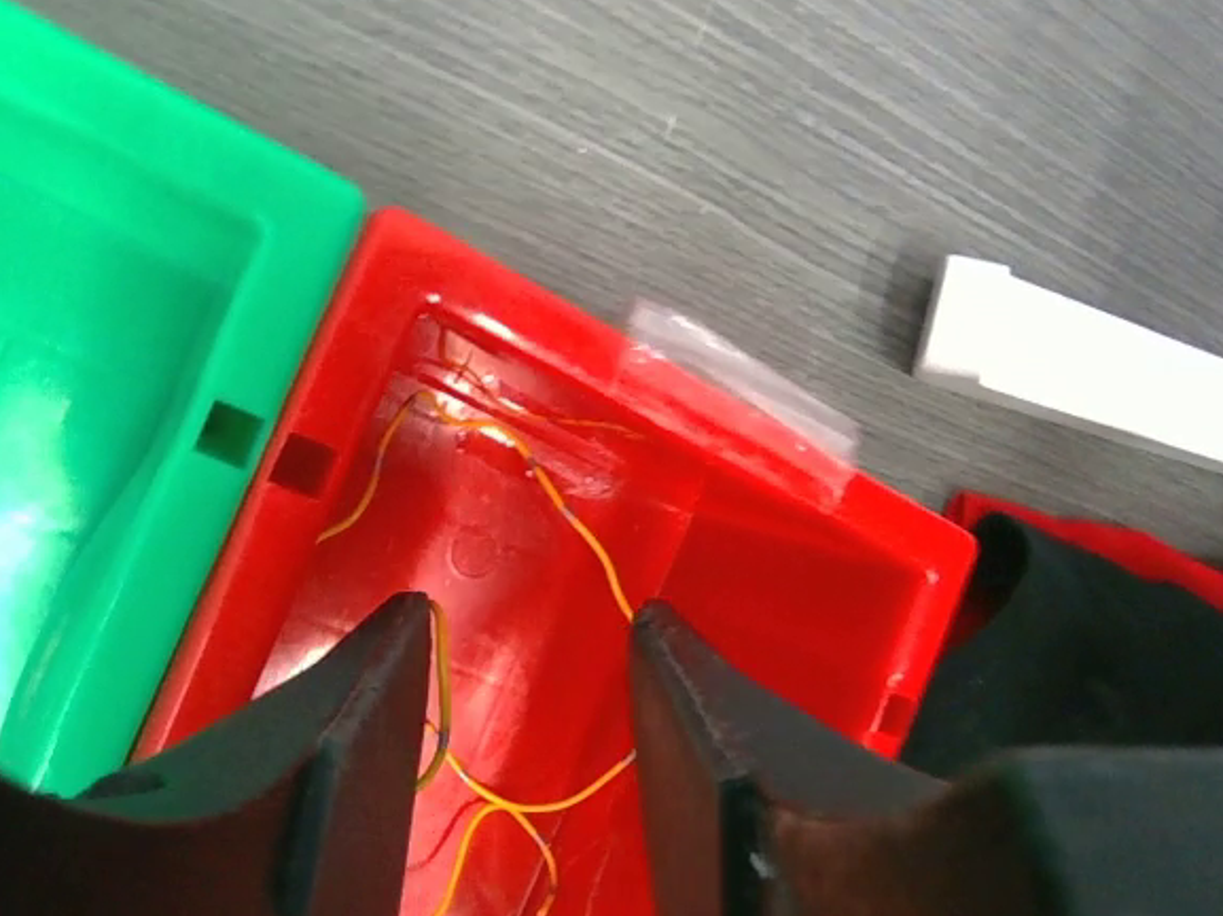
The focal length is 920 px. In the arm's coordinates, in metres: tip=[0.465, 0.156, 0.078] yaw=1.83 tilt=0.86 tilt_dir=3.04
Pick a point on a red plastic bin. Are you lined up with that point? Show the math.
Red plastic bin: pixel (812, 569)
Where the gripper would land, going straight down: (426, 564)
Error right in the image ≈ 0.066 m
Error up in the image ≈ 0.002 m
Image right, in the arm's axes = (cos(yaw), sin(yaw)) = (cos(1.83), sin(1.83)) = (-0.256, 0.967)
Image up, in the arm's axes = (-sin(yaw), cos(yaw)) = (-0.967, -0.256)
Move = error right * image right + error up * image up = 0.066 * (-0.256, 0.967) + 0.002 * (-0.967, -0.256) = (-0.019, 0.063) m
Target = tip + move = (0.465, 0.156) + (-0.019, 0.063) = (0.446, 0.219) m
Distance to move = sqrt((-0.019)^2 + 0.063^2) = 0.066 m
Lined up (within 0.02 m)? 0.066 >= 0.02, so no
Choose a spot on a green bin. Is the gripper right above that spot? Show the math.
Green bin: pixel (1, 261)
Where the gripper would land, going straight down: (426, 564)
Error right in the image ≈ -0.080 m
Error up in the image ≈ 0.061 m
Image right, in the arm's axes = (cos(yaw), sin(yaw)) = (cos(1.83), sin(1.83)) = (-0.256, 0.967)
Image up, in the arm's axes = (-sin(yaw), cos(yaw)) = (-0.967, -0.256)
Move = error right * image right + error up * image up = -0.080 * (-0.256, 0.967) + 0.061 * (-0.967, -0.256) = (-0.039, -0.093) m
Target = tip + move = (0.465, 0.156) + (-0.039, -0.093) = (0.426, 0.063) m
Distance to move = sqrt((-0.039)^2 + (-0.093)^2) = 0.101 m
Lined up (within 0.02 m)? 0.101 >= 0.02, so no
